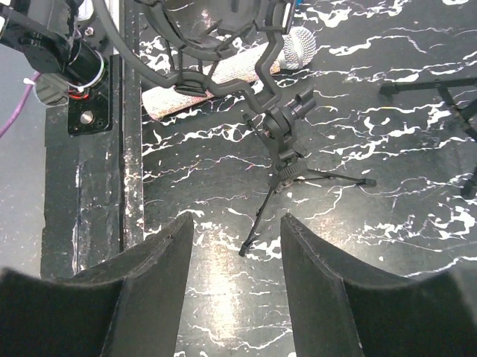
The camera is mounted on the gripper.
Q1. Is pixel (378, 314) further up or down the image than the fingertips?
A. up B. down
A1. B

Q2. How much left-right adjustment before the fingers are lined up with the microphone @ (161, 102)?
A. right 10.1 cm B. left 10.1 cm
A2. B

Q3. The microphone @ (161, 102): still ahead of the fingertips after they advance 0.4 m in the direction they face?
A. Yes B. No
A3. B

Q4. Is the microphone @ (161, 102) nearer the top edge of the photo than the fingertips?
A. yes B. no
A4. A

